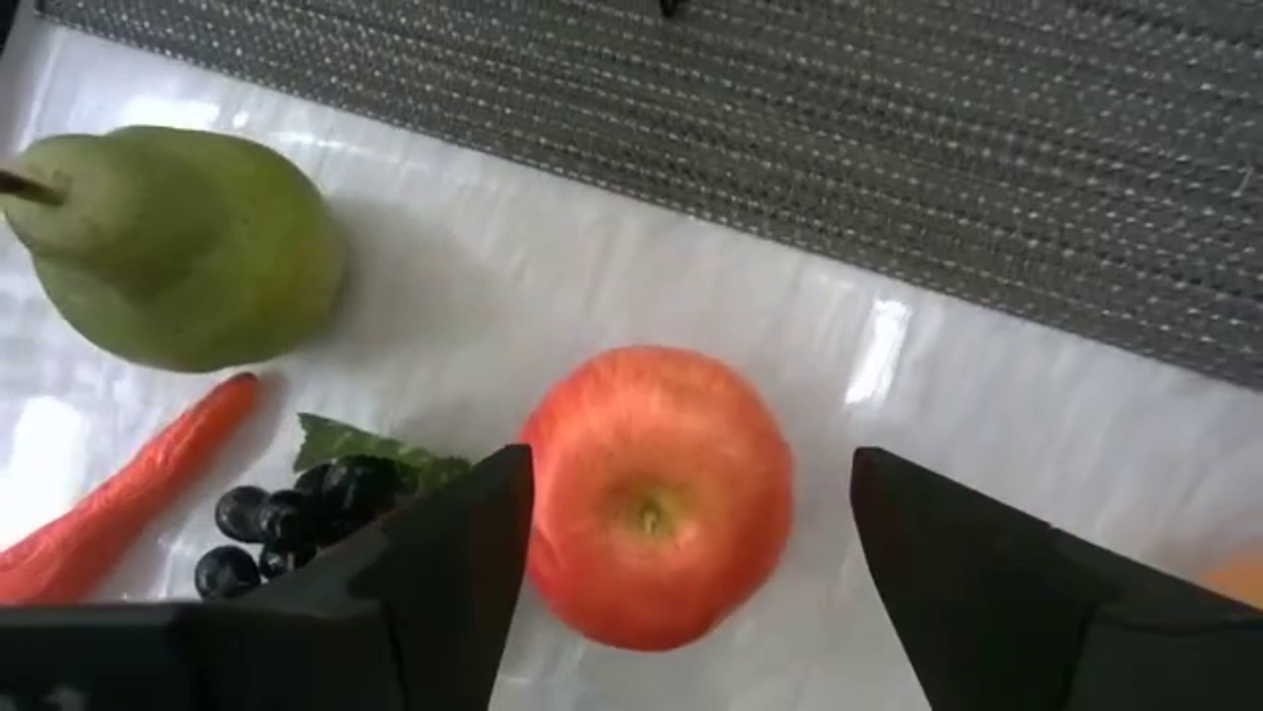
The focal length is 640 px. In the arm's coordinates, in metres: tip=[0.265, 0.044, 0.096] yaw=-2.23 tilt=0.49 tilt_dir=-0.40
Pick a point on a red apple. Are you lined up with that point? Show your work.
Red apple: pixel (658, 492)
Going straight down, the gripper lands at: (703, 466)
Gap right in the picture ≈ -0.010 m
Gap up in the picture ≈ -0.007 m
Picture right, in the arm's axes = (cos(yaw), sin(yaw)) = (cos(-2.23), sin(-2.23)) = (-0.612, -0.790)
Picture up, in the arm's axes = (-sin(yaw), cos(yaw)) = (0.790, -0.612)
Move = gap right × picture right + gap up × picture up = -0.010 × (-0.612, -0.790) + (-0.007) × (0.790, -0.612) = (0.001, 0.012) m
Target = tip + move = (0.265, 0.044) + (0.001, 0.012) = (0.266, 0.056) m
Length of the move = √(0.001² + 0.012²) = 0.012 m
Lined up (within 0.02 m)? 0.012 < 0.02, so yes
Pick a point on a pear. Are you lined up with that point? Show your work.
Pear: pixel (176, 249)
Going straight down, the gripper lands at: (703, 466)
Gap right in the picture ≈ -0.133 m
Gap up in the picture ≈ 0.055 m
Picture right, in the arm's axes = (cos(yaw), sin(yaw)) = (cos(-2.23), sin(-2.23)) = (-0.612, -0.790)
Picture up, in the arm's axes = (-sin(yaw), cos(yaw)) = (0.790, -0.612)
Move = gap right × picture right + gap up × picture up = -0.133 × (-0.612, -0.790) + 0.055 × (0.790, -0.612) = (0.125, 0.071) m
Target = tip + move = (0.265, 0.044) + (0.125, 0.071) = (0.390, 0.115) m
Length of the move = √(0.125² + 0.071²) = 0.144 m
Lined up (within 0.02 m)? 0.144 ≥ 0.02, so no
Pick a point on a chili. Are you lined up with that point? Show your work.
Chili: pixel (119, 502)
Going straight down, the gripper lands at: (703, 466)
Gap right in the picture ≈ -0.199 m
Gap up in the picture ≈ -0.015 m
Picture right, in the arm's axes = (cos(yaw), sin(yaw)) = (cos(-2.23), sin(-2.23)) = (-0.612, -0.790)
Picture up, in the arm's axes = (-sin(yaw), cos(yaw)) = (0.790, -0.612)
Move = gap right × picture right + gap up × picture up = -0.199 × (-0.612, -0.790) + (-0.015) × (0.790, -0.612) = (0.110, 0.166) m
Target = tip + move = (0.265, 0.044) + (0.110, 0.166) = (0.375, 0.210) m
Length of the move = √(0.110² + 0.166²) = 0.199 m
Lined up (within 0.02 m)? 0.199 ≥ 0.02, so no
